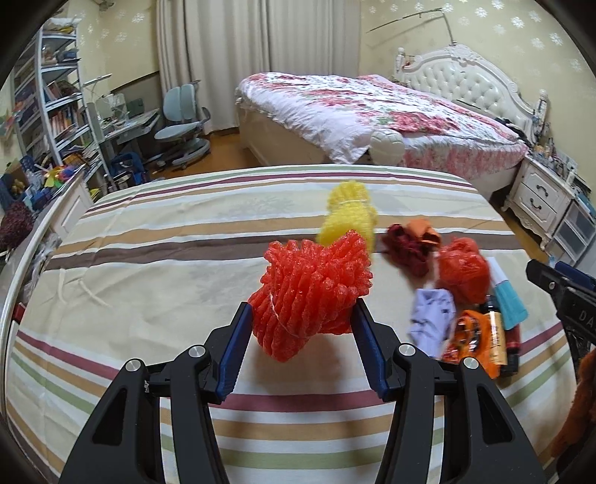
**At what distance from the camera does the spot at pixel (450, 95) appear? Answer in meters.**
approximately 1.565 meters

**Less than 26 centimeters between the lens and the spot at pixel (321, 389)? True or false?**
true

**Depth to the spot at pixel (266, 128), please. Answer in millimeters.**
approximately 1250 millimeters

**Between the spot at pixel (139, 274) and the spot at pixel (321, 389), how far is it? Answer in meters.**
approximately 0.207 meters

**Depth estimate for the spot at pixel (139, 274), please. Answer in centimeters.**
approximately 19.7 centimeters

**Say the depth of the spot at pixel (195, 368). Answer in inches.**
approximately 2.5 inches

